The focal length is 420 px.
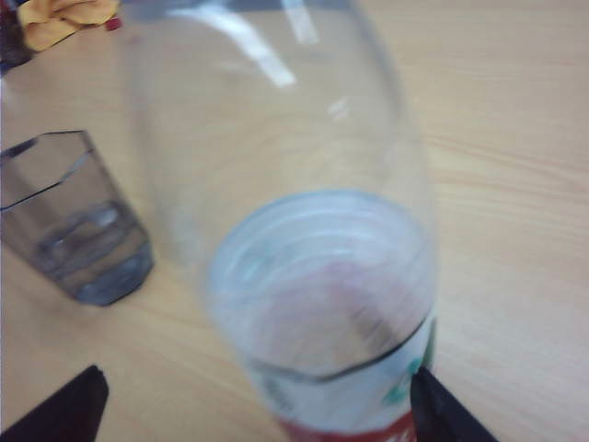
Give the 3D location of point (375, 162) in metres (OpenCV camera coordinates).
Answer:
(0.064, -0.048, 0.355)

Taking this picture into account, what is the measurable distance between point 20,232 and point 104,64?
549 mm

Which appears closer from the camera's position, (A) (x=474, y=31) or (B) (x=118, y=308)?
(B) (x=118, y=308)

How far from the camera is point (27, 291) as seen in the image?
12.88 inches

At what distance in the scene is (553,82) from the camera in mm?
386

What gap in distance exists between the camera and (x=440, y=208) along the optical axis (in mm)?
301

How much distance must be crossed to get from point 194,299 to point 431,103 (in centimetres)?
28.4

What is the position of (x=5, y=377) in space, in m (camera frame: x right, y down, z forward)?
(-0.192, 0.102, 0.272)

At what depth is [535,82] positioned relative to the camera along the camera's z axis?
393 millimetres

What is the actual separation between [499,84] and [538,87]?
35 millimetres

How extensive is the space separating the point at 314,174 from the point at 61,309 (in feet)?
0.720

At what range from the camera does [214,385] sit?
0.238 meters

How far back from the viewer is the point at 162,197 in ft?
1.249

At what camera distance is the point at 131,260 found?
11.46 inches

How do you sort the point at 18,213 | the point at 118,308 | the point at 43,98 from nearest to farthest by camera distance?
the point at 18,213 → the point at 118,308 → the point at 43,98

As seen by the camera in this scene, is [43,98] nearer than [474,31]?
No

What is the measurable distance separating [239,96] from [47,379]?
0.353 metres

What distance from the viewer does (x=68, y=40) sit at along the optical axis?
2.781 ft

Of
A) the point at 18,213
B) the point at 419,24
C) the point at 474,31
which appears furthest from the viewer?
the point at 419,24

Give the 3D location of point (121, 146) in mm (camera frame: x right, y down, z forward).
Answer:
(-199, -81, 469)

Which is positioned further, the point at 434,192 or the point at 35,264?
the point at 434,192

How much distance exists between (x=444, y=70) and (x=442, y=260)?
262mm

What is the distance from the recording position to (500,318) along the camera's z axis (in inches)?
9.14
